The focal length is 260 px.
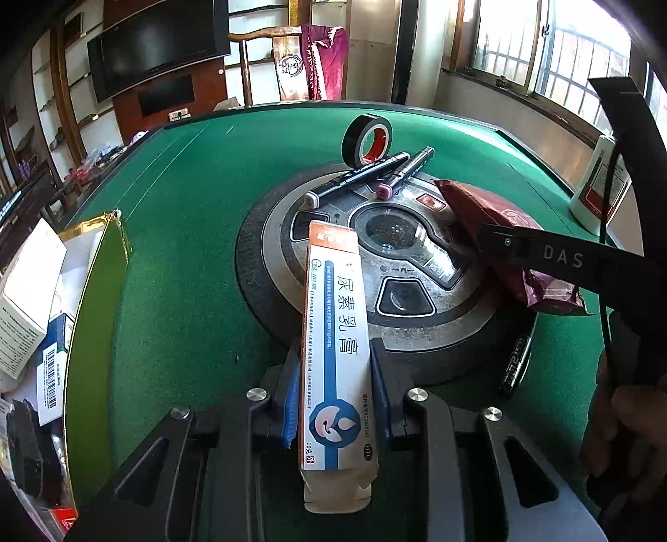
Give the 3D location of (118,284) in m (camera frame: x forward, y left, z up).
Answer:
(0.139, 0.160, -0.001)

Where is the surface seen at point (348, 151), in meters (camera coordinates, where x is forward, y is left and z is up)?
(0.206, -0.012, 0.117)

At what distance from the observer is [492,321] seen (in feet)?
0.462

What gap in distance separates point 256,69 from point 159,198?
916 mm

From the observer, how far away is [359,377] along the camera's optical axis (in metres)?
0.096

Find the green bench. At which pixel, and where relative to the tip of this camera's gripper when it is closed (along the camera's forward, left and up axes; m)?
(187,233), offset (0.053, 0.121, 0.076)

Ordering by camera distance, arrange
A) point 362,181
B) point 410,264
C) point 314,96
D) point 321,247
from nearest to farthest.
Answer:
point 321,247 < point 410,264 < point 362,181 < point 314,96

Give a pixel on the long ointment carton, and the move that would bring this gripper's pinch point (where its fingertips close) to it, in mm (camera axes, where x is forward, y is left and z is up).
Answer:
(337, 355), offset (-31, -1, 6)

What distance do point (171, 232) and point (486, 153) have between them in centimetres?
45.4

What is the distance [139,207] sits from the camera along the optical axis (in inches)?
8.28

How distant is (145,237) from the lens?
181 millimetres

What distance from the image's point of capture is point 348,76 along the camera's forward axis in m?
1.436

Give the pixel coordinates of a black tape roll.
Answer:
(367, 138)

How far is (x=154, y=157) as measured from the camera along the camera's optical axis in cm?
29.4

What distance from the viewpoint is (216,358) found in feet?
0.406

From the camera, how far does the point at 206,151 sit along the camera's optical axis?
28.7 cm

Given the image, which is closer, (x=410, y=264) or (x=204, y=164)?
(x=410, y=264)

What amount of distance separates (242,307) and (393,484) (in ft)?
0.414

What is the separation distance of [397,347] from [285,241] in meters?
0.105

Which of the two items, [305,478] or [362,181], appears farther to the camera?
[362,181]
